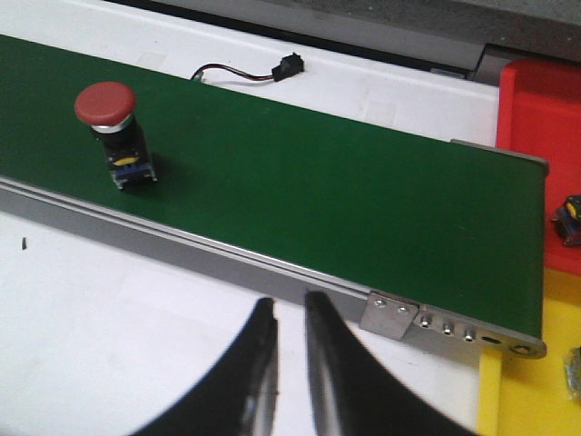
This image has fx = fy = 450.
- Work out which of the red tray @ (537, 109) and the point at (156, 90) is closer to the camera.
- The point at (156, 90).
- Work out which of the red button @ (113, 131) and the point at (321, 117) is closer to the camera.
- The red button @ (113, 131).
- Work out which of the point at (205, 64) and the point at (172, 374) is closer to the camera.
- The point at (172, 374).
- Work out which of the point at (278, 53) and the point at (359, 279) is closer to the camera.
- The point at (359, 279).
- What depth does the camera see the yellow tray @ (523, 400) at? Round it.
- About 32 cm.
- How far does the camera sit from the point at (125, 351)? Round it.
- About 35 cm.
